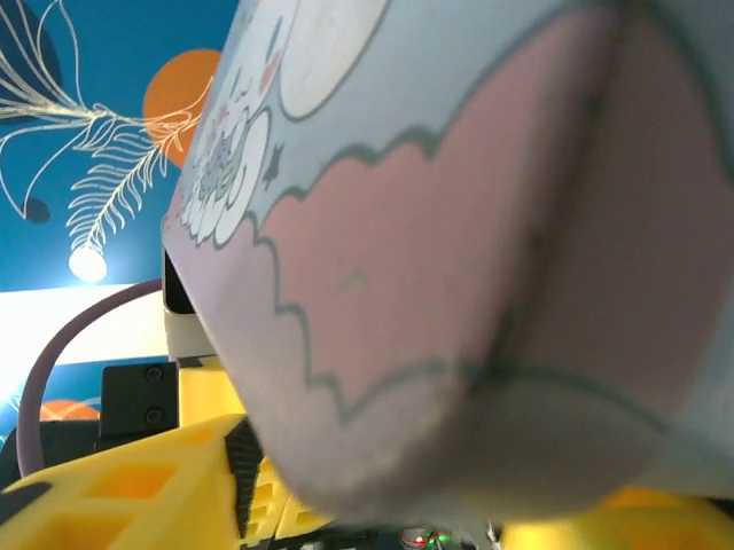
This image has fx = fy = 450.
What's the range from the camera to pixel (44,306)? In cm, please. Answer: 65.1
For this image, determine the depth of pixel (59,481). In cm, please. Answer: 6.4
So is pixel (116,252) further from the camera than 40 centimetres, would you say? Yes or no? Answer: yes
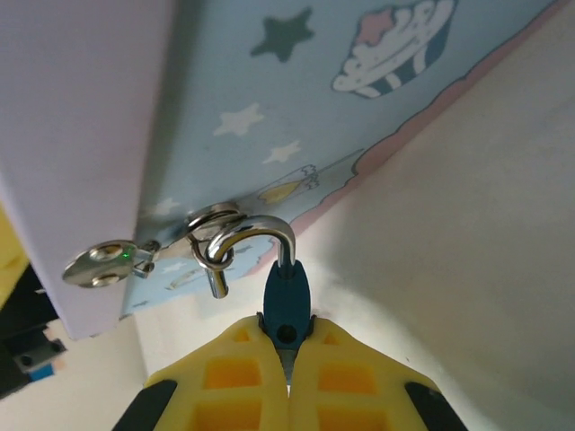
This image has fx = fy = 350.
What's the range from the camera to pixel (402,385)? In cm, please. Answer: 6.3
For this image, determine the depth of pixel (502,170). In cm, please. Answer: 6.5
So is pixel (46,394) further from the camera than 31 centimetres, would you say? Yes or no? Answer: yes
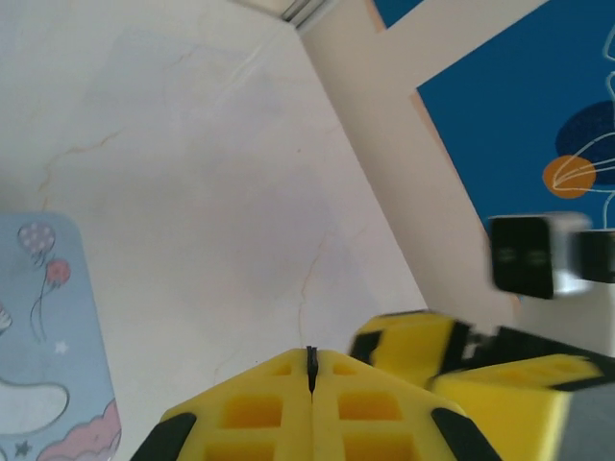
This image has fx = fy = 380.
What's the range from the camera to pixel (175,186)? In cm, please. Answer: 35.4
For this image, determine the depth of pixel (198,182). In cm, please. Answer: 37.7
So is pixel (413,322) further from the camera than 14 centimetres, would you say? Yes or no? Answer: yes
